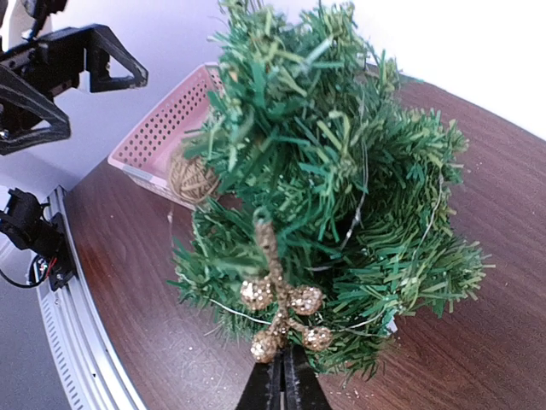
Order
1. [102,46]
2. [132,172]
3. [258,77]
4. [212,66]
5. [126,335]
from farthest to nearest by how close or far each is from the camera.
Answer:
[212,66]
[132,172]
[126,335]
[102,46]
[258,77]

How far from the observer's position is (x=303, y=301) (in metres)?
0.08

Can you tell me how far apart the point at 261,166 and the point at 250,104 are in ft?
0.07

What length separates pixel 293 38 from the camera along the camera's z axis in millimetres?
95

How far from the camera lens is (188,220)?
1.396 feet

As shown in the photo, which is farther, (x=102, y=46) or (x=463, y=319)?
(x=463, y=319)

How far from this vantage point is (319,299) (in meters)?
0.08

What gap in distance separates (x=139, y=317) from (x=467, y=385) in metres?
0.41

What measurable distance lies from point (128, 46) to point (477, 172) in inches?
29.38

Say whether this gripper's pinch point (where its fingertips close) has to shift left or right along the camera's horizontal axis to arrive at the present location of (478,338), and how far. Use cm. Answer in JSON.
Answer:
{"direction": "right", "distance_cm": 21.6}

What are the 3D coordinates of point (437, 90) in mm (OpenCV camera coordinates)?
(307, -215, 469)

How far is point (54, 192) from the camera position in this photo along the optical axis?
58.7cm

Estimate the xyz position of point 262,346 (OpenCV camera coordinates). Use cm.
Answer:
(-0.4, 4.2, 7.9)

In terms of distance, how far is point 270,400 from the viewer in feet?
0.20

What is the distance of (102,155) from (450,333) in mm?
785

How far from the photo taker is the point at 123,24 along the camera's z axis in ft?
1.68

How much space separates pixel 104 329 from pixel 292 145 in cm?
41.5

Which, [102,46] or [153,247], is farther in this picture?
[153,247]

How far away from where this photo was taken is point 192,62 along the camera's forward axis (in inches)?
27.17

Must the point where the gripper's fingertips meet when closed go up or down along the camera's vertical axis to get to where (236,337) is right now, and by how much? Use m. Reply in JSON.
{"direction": "down", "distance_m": 0.100}

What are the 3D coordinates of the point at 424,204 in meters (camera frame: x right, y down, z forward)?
(0.064, 0.001, 0.115)

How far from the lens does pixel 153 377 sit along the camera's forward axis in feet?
0.97

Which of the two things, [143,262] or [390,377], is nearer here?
[390,377]

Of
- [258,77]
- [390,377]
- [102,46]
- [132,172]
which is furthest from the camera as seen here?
[132,172]

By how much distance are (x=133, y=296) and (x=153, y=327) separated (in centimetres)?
6.2

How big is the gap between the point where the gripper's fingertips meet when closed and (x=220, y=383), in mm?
247

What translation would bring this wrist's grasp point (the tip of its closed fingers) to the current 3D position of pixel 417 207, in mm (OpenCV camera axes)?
(59, -53, 24)
